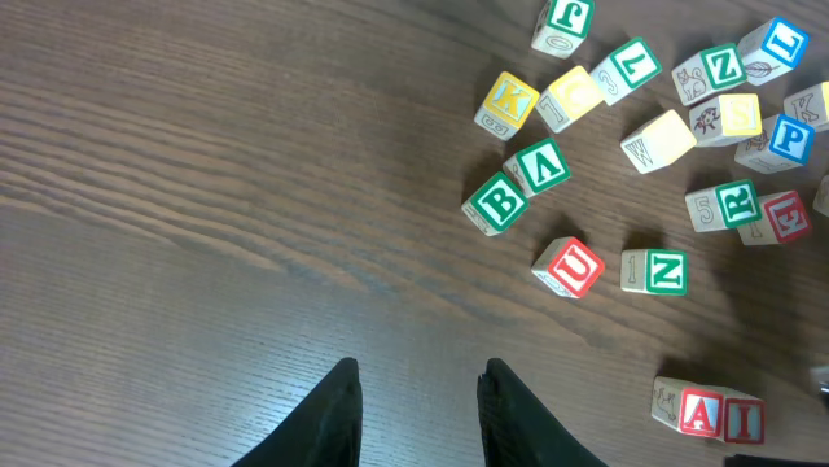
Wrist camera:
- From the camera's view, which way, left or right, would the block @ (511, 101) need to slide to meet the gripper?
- left
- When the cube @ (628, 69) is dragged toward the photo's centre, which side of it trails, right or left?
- right
